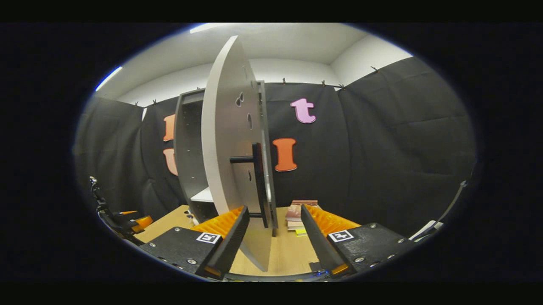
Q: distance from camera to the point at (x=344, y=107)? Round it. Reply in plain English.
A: It's 123 cm away.
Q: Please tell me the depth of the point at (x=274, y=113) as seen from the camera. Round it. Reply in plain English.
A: 112 cm.
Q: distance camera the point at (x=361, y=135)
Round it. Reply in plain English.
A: It's roughly 106 cm from the lens.
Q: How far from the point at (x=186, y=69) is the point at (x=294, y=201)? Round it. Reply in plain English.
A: Around 260 cm, point to point.
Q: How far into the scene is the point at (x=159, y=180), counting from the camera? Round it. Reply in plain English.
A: Depth: 96 cm.
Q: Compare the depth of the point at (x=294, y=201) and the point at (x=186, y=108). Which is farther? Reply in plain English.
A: The point at (x=294, y=201) is the more distant one.
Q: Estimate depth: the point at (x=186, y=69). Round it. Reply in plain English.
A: The camera is 144 cm from the point at (x=186, y=69).
